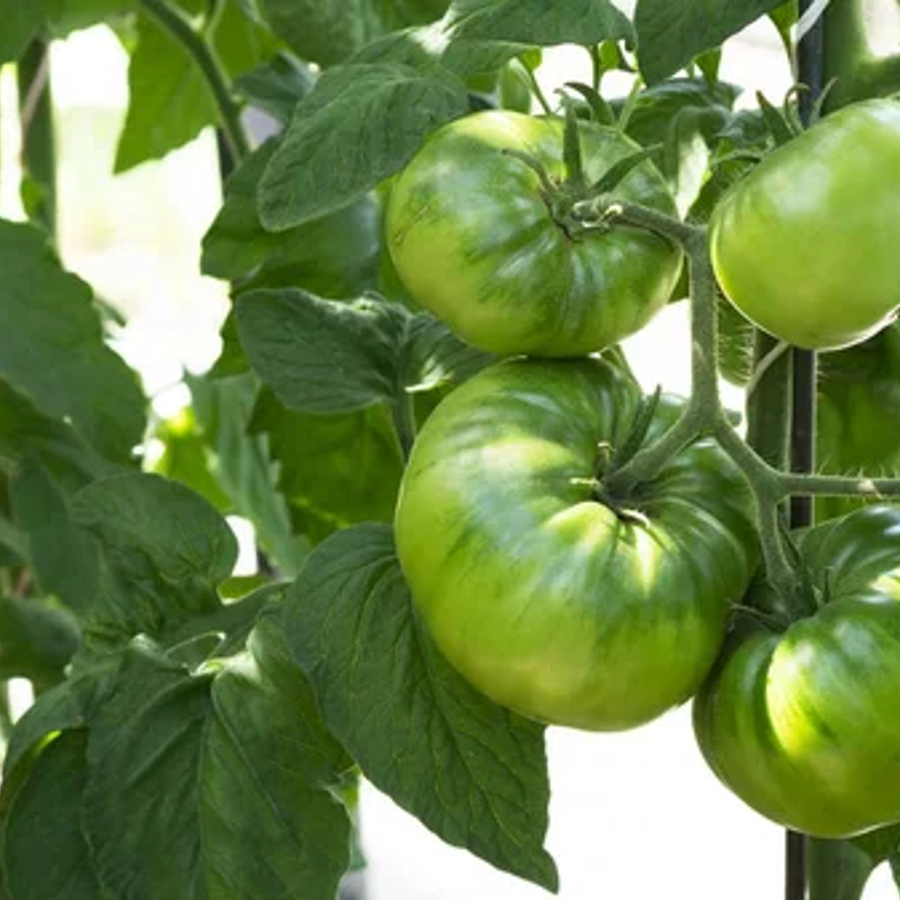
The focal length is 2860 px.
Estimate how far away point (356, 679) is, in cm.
67.9
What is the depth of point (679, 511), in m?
0.643
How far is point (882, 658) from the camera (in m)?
0.613
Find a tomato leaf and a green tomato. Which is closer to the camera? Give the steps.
Tomato leaf: pixel (417, 709), depth ≈ 67.8 cm
Green tomato: pixel (570, 548), depth ≈ 61.3 cm
Compare the depths: 61.3 < 67.8
Answer: green tomato
